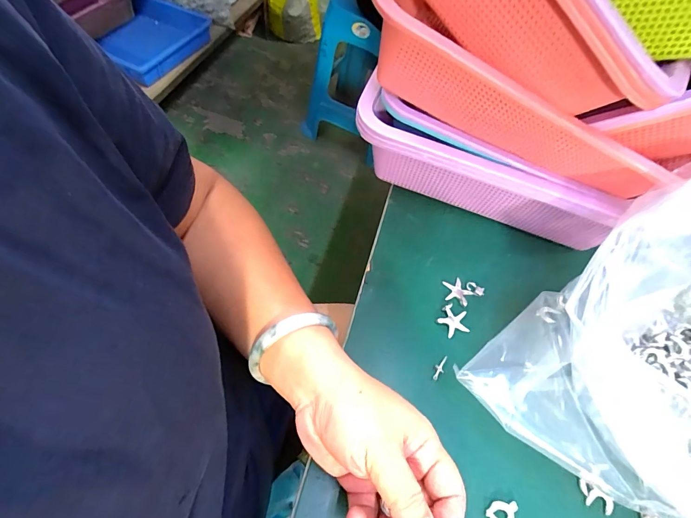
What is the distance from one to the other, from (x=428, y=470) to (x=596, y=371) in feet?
0.474

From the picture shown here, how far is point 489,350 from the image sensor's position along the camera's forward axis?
28.5 centimetres

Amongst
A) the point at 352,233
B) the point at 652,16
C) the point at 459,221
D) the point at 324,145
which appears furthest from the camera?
the point at 324,145

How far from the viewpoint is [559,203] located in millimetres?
311

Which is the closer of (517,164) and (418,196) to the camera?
(517,164)

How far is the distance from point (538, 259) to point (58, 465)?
1.313 ft

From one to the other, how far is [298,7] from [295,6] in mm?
16

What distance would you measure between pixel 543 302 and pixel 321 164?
44.86 inches

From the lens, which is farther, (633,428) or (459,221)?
(459,221)

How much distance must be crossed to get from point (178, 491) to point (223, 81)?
5.375 ft

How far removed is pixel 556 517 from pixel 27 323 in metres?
0.342

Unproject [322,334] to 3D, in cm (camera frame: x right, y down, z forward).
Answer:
(-1.6, 5.2, 24.9)

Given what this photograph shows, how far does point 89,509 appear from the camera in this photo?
136mm

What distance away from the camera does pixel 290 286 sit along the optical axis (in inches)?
10.83

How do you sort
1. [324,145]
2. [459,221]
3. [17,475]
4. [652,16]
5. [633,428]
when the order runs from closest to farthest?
[17,475] → [652,16] → [633,428] → [459,221] → [324,145]

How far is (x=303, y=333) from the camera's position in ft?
0.801

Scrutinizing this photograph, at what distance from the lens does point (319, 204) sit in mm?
1273

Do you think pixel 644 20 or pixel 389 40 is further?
pixel 389 40

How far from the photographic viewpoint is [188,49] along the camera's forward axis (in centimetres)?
136.3

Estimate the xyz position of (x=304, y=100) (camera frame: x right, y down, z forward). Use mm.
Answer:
(-175, -681, 1571)

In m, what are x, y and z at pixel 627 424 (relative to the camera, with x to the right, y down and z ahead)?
(0.205, 0.120, 0.265)

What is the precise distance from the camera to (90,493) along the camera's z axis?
137mm

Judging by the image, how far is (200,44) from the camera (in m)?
1.387
